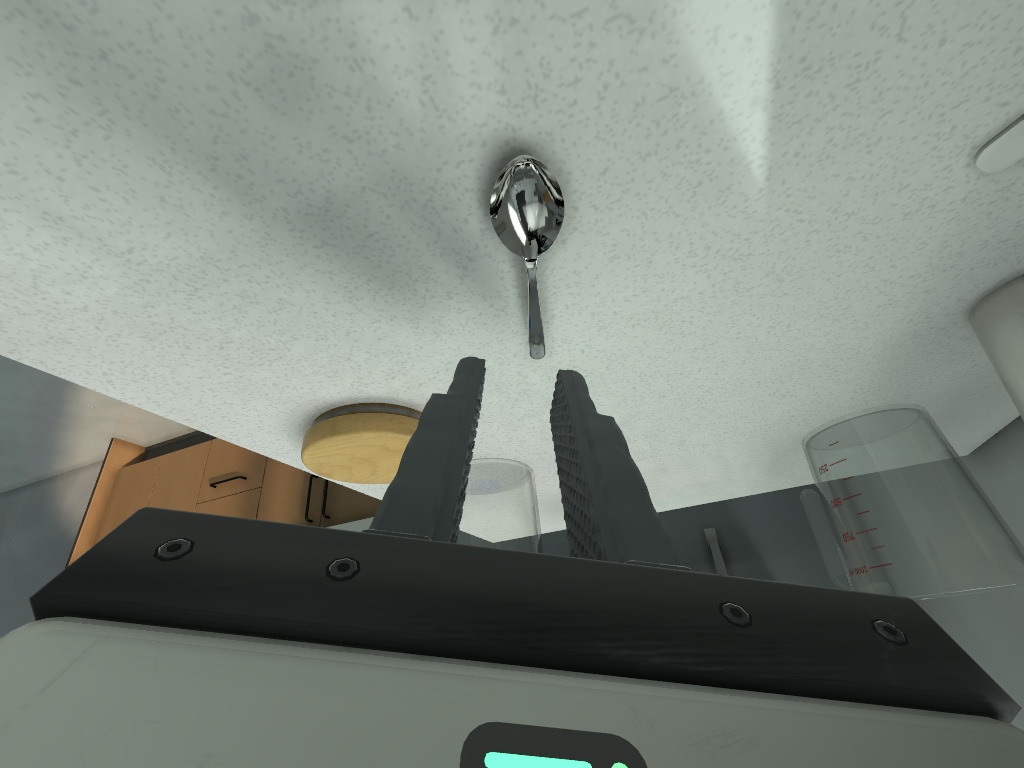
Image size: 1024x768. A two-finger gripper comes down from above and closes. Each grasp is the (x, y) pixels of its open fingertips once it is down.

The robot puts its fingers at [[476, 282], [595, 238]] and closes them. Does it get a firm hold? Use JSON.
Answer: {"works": true}

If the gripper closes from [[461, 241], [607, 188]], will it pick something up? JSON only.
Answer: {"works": true}

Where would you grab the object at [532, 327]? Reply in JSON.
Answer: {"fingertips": [[500, 270], [562, 256]]}

